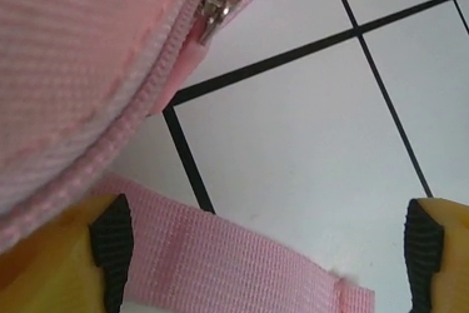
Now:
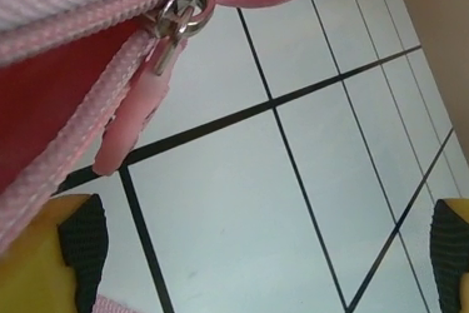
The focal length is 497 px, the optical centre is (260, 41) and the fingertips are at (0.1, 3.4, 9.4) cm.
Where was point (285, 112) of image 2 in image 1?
[374, 39]
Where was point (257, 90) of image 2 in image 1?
[338, 20]
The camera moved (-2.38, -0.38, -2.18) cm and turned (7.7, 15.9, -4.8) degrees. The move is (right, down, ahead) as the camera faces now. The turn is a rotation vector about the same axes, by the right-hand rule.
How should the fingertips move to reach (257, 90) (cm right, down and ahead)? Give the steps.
Match in image 1: (338, 20)
Lens distortion: small
Without the rotation = (338, 20) rotated by (-7.7, -15.9, 4.8) degrees = (198, 88)
Disparity in x = 198 − 257 = -59 px
Pixels from centre = 198 − 260 = -62 px
Depth = (focal length × move right − pixels from centre × move ahead) / disparity = (497 × (-2.38) − (-62) × (-2.18)) / (-59) = (-1182.86 − 135.16) / (-59) = -1318.02 / (-59) = 22.3 cm
Right of the camera = (x − centre x) × depth / focal length = (257 − 260) × 22.3 / 497 = -0.1 cm
Down from the camera = (y − centre y) × depth / focal length = (90 − 41) × 22.3 / 497 = 2.2 cm
Offset = (right, down, depth) − fingertips = (-0.1, 2.2, 22.3) − (0.1, 3.4, 9.4) = (-0.2, -1.2, 12.9) cm
Between the fingers? no
